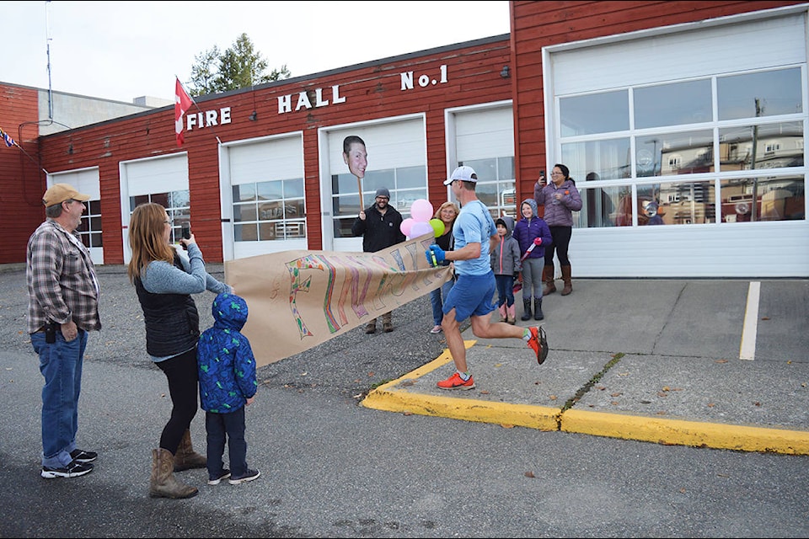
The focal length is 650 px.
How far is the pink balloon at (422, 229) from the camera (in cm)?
709.0
